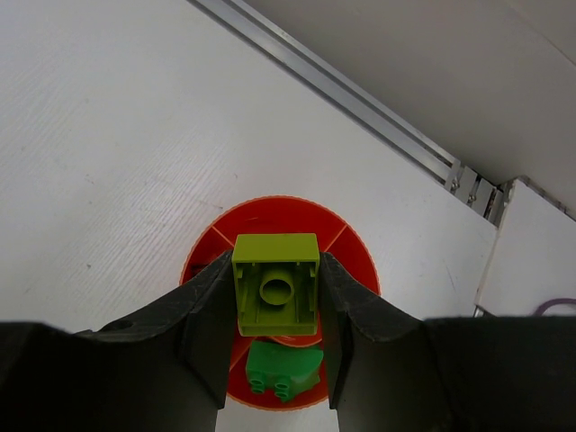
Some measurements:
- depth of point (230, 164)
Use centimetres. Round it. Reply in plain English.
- The z-distance from the camera to point (230, 164) is 36 centimeters.
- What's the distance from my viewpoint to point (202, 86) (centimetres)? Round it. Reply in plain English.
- The z-distance from the camera to point (202, 86) is 36 centimeters.
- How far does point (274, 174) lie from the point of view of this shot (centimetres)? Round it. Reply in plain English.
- Looking through the camera, point (274, 174) is about 37 centimeters away.
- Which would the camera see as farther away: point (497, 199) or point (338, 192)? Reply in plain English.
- Depth comparison of point (497, 199) and point (338, 192): the farther is point (497, 199).
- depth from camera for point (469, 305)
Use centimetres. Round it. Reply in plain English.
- In this image, the depth of point (469, 305) is roughly 41 centimeters.
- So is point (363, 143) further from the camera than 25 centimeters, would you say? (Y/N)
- Y
